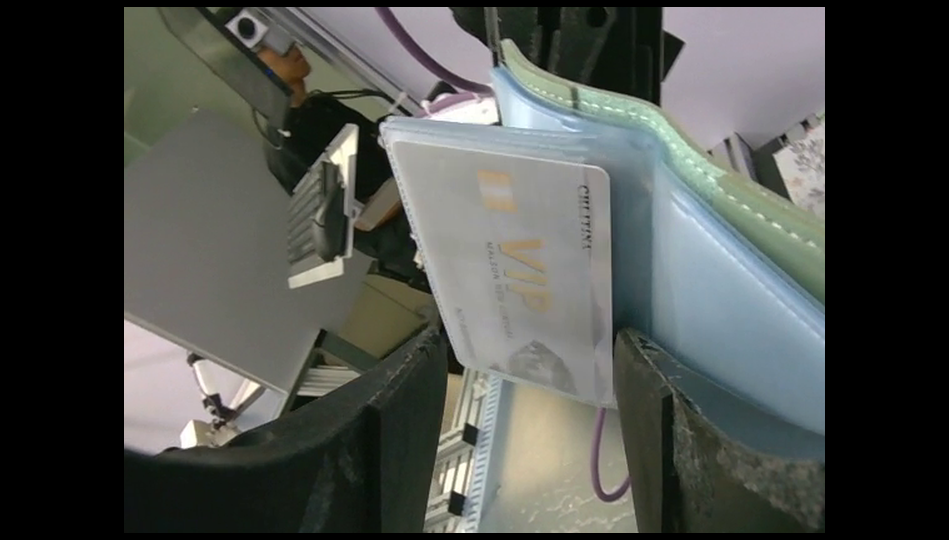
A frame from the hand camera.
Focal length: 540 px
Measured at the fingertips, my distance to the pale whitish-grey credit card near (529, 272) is 2 centimetres.
